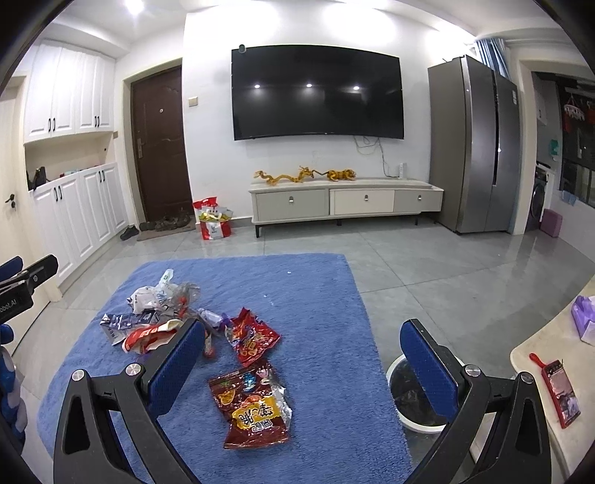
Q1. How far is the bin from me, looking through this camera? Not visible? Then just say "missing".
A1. 52.9 cm

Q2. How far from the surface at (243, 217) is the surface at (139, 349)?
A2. 193.4 cm

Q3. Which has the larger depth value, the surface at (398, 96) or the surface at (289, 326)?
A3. the surface at (398, 96)

